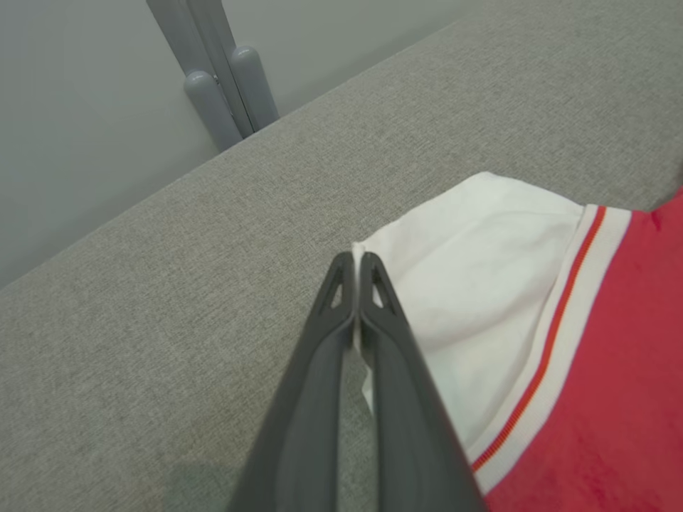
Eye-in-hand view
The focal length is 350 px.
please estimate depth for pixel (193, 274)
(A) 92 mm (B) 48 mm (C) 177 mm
(C)
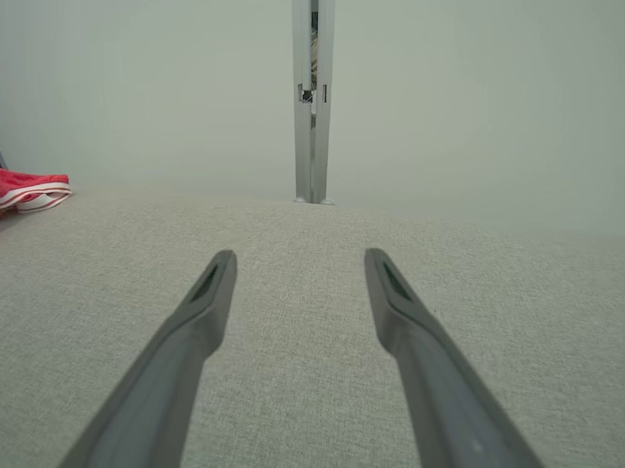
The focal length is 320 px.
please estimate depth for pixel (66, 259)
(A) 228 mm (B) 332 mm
(B)
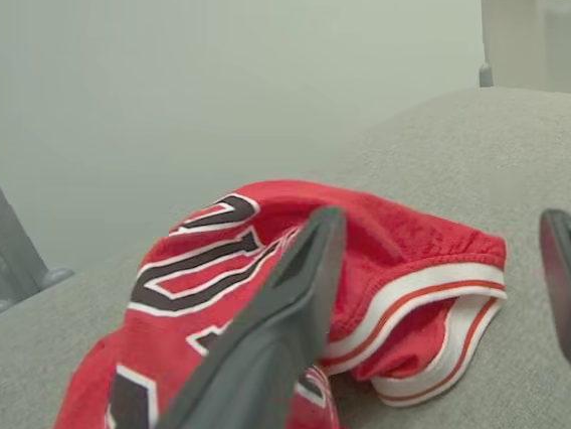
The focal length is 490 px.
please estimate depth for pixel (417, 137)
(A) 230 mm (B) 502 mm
(B)
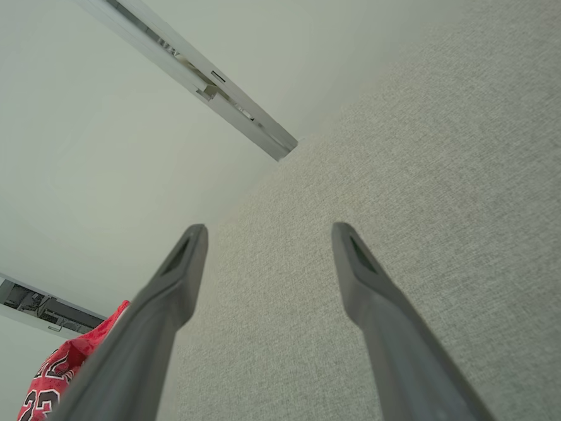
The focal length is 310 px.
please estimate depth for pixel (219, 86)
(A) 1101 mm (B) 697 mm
(B)
